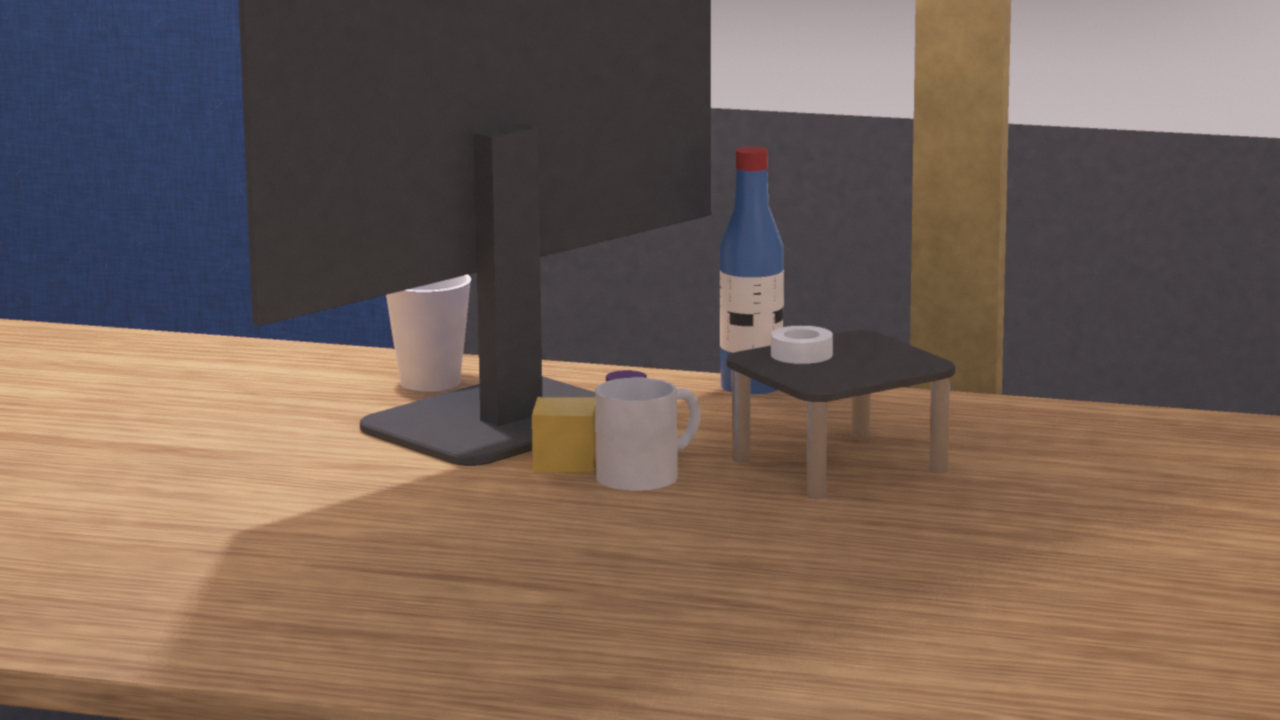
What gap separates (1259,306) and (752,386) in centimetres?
307.7

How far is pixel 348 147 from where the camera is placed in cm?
285.1

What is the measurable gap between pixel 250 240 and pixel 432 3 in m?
0.271

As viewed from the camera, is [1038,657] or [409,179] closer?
[1038,657]

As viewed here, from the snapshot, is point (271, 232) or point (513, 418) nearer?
point (271, 232)

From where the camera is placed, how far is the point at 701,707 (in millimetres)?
2391

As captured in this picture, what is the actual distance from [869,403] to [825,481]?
0.581 feet

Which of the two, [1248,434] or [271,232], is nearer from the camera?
[271,232]

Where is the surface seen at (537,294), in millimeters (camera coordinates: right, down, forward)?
(-94, -60, 3007)

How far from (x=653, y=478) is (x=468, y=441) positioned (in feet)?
0.650

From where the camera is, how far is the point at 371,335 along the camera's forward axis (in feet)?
15.795

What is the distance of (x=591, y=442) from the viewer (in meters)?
2.898

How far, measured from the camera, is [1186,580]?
2635mm

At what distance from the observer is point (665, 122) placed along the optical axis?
3116mm

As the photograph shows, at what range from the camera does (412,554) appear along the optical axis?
106.64 inches

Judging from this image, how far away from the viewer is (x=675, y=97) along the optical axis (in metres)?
3.118

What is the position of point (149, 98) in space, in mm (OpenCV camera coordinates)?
(-716, -382, 4810)
